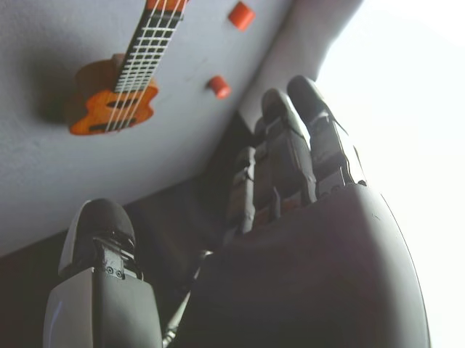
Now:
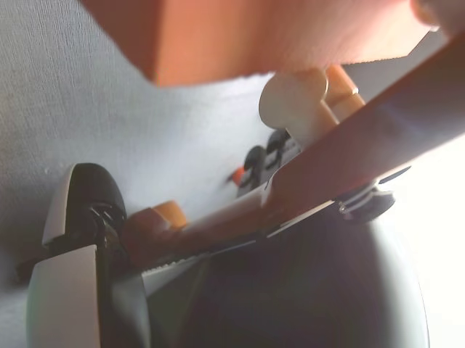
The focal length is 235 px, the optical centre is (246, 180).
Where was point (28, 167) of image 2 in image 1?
[64, 16]
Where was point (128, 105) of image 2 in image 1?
out of view
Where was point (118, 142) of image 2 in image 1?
[119, 15]
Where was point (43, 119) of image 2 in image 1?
out of view
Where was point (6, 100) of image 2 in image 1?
out of view
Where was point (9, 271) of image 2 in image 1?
[46, 100]
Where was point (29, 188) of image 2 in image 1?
[63, 33]
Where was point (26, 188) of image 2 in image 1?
[62, 32]
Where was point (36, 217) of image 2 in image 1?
[66, 59]
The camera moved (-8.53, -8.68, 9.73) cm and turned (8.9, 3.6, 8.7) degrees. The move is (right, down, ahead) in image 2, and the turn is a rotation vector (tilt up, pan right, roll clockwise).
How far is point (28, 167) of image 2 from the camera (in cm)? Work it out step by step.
In image 1: (64, 16)
Lens distortion: too large to triangulate
Depth ≈ 13.0 cm
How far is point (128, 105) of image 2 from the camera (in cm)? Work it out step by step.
In image 1: out of view, so can't triangulate
Depth ≈ 14.5 cm
